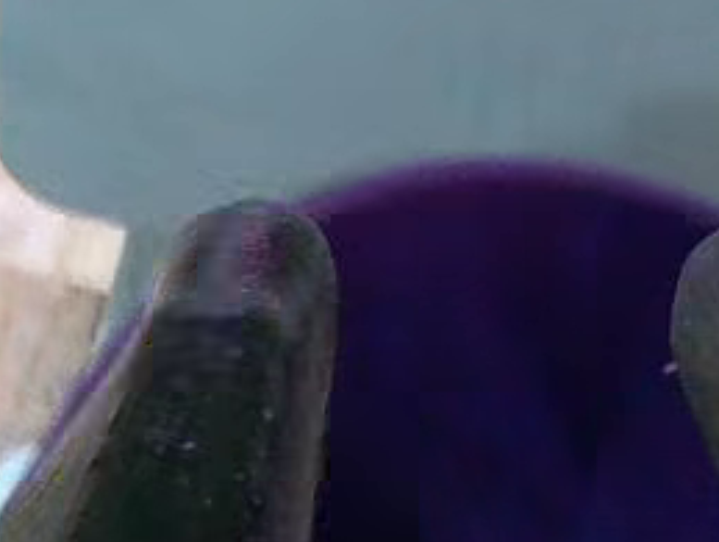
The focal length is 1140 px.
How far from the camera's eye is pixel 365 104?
14.84 inches

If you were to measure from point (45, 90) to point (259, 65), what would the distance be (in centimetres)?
7.1

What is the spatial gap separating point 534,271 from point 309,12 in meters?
0.111

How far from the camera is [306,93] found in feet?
1.225

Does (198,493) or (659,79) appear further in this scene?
(659,79)

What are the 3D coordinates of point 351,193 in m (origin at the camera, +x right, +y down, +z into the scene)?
(-0.002, -0.019, 0.265)

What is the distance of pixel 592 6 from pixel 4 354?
2.102ft

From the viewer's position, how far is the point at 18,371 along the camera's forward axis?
0.869 metres

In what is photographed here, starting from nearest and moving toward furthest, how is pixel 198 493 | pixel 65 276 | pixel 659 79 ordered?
pixel 198 493 → pixel 659 79 → pixel 65 276

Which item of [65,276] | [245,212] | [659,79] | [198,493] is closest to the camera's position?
[198,493]

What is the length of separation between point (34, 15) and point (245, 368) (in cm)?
30.8

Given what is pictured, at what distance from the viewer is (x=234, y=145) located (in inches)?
15.35

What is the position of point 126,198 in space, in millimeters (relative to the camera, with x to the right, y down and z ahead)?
(-83, -27, 406)

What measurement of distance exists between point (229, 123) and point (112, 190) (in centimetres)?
5.2

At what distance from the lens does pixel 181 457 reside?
0.210 ft

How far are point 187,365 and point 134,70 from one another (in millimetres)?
311

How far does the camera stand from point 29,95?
373 mm

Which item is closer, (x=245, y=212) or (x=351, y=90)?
(x=245, y=212)

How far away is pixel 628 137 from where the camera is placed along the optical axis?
38.6 cm

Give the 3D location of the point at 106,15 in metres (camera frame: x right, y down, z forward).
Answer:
(-0.079, -0.081, 0.352)

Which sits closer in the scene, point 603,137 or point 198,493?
point 198,493

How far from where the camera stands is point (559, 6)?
13.80 inches

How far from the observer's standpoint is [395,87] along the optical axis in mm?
372
